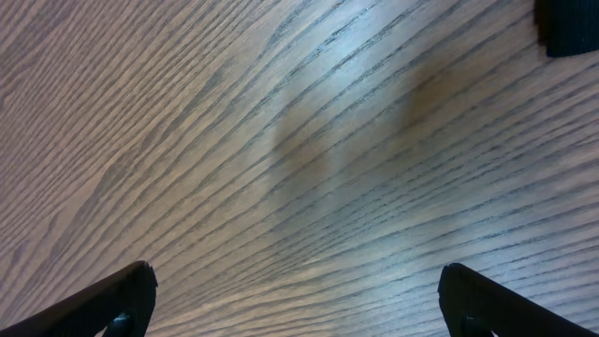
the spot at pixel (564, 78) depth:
120 mm
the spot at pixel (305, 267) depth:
187 mm
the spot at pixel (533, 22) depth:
117 mm
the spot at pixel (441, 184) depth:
148 mm
